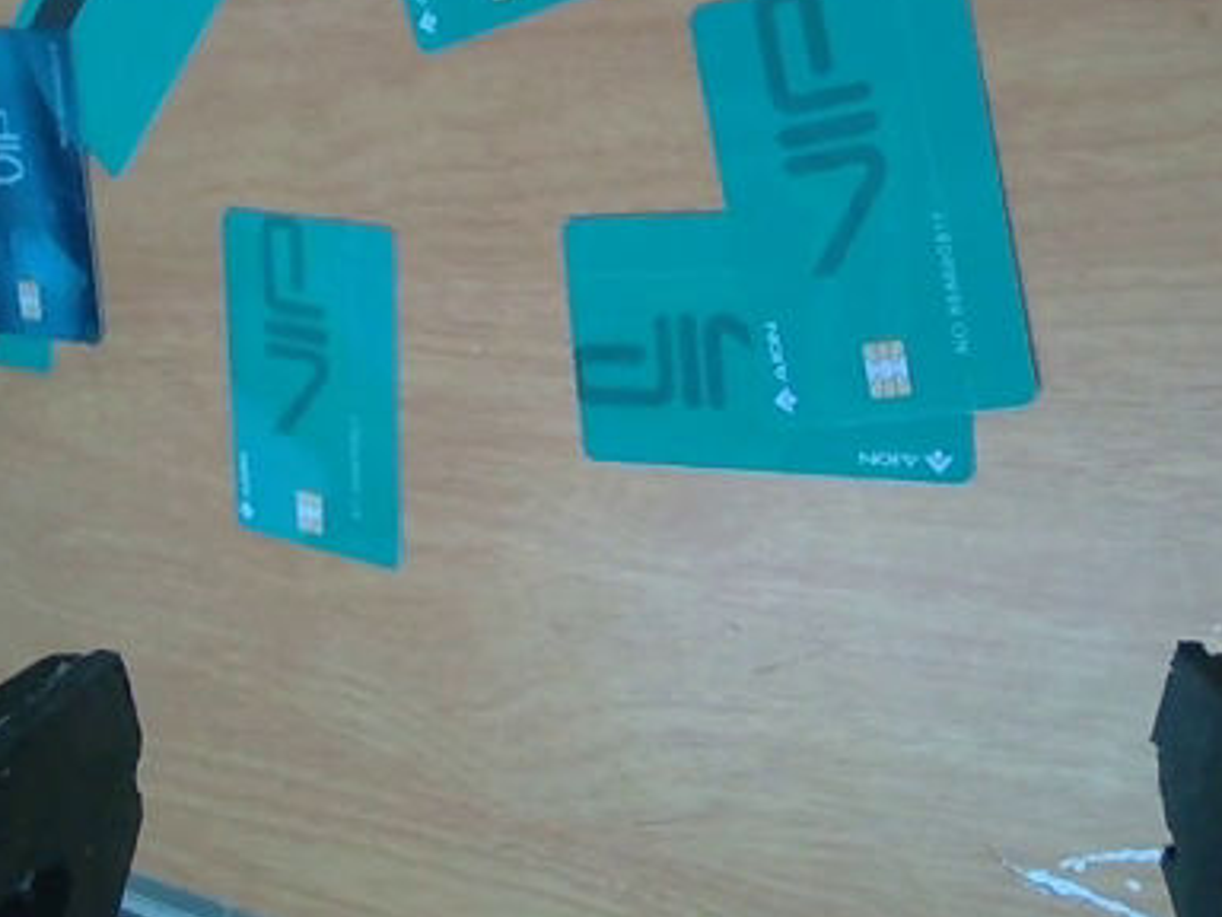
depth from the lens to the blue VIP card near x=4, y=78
The camera is 34.0 centimeters from the blue VIP card near x=4, y=78.
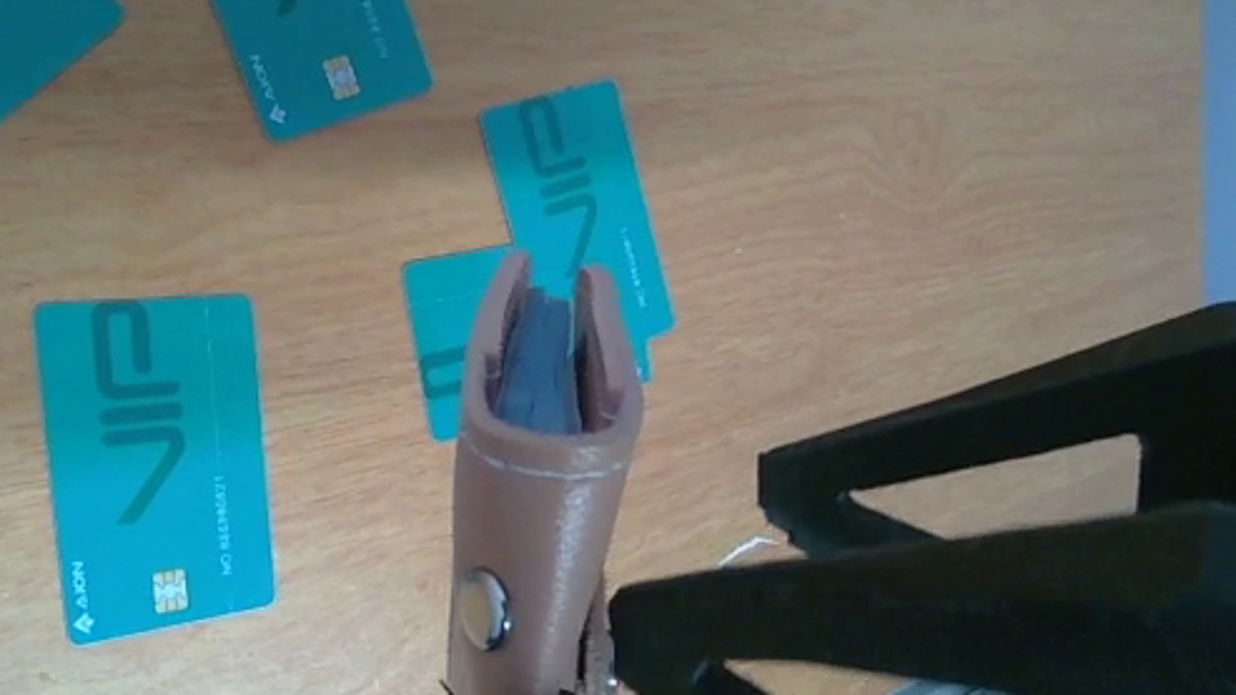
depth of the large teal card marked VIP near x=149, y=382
The camera is 24.9 centimeters from the large teal card marked VIP near x=149, y=382.
